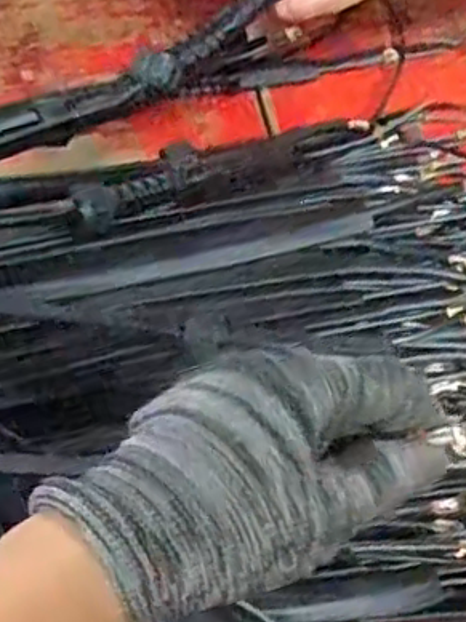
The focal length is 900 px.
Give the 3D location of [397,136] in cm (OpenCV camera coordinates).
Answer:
(12.4, -12.9, 68.8)

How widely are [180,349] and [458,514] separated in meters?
0.175

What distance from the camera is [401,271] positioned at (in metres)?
0.548

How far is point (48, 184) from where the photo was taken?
22.89 inches

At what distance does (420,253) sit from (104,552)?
1.235 ft

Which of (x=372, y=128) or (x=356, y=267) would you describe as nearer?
(x=356, y=267)

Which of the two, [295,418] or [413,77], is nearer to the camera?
[295,418]

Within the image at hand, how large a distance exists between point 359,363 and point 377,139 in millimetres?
441

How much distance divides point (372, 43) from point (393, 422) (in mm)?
558

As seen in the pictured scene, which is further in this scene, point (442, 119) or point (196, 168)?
point (442, 119)

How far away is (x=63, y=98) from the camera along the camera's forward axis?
655 mm

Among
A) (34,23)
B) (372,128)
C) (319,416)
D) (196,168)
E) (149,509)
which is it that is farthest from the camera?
(34,23)

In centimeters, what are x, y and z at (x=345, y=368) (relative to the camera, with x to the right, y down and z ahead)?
(3.3, 1.7, 26.6)

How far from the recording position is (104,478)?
0.242 m

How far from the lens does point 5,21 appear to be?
81.3 centimetres

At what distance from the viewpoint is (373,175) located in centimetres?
62.8

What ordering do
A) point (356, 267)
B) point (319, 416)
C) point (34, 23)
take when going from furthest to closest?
1. point (34, 23)
2. point (356, 267)
3. point (319, 416)

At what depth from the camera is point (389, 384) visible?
0.908ft

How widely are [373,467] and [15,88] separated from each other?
1.937 ft

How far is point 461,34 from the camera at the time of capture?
0.783 metres

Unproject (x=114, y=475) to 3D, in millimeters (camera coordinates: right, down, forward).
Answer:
(-32, 45, 242)

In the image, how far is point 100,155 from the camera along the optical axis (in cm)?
68.1

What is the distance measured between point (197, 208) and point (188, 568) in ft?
1.217
